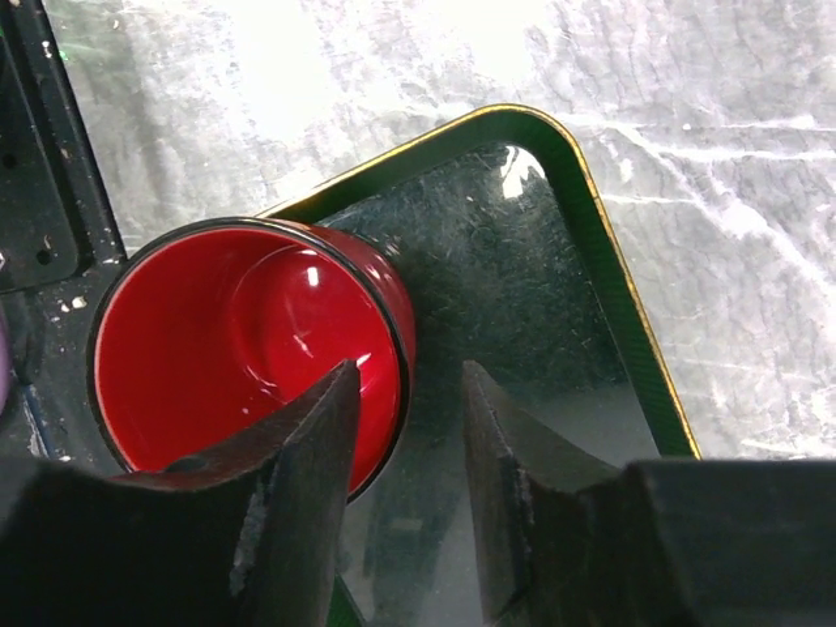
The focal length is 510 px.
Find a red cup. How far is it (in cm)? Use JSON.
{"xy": [230, 314], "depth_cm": 20.4}
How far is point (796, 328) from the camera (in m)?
0.22
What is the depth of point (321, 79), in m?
0.21
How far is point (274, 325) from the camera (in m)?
0.21
